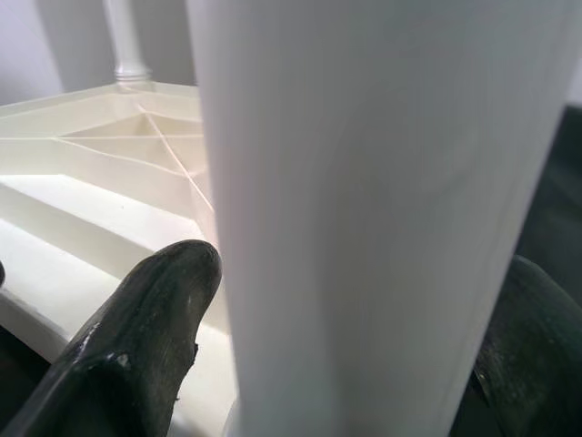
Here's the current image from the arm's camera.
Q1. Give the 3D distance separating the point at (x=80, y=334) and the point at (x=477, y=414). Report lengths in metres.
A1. Approx. 0.080 m.

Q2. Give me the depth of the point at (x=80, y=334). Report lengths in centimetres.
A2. Approx. 6.5 cm.

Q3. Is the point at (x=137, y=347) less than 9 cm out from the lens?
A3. Yep.

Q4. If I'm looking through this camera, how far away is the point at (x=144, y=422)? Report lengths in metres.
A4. Approx. 0.062 m.

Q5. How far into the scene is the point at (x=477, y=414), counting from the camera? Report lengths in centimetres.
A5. Approx. 7.7 cm.

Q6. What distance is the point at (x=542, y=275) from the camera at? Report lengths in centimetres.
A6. Approx. 7.3 cm.

